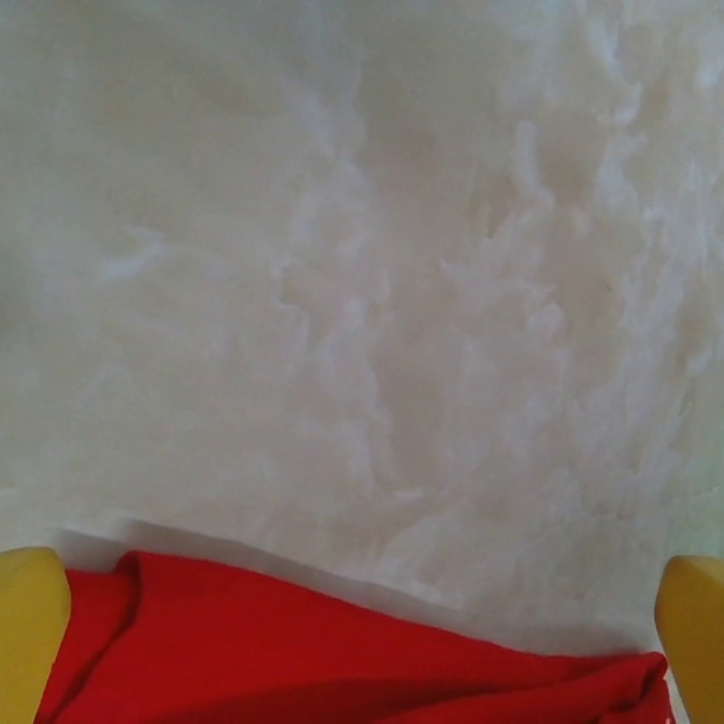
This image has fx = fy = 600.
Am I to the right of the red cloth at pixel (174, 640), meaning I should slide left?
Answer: Yep.
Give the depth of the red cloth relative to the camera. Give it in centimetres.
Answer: Around 15.5 centimeters.
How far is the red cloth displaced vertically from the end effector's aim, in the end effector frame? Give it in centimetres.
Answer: Down by 6.0 centimeters.
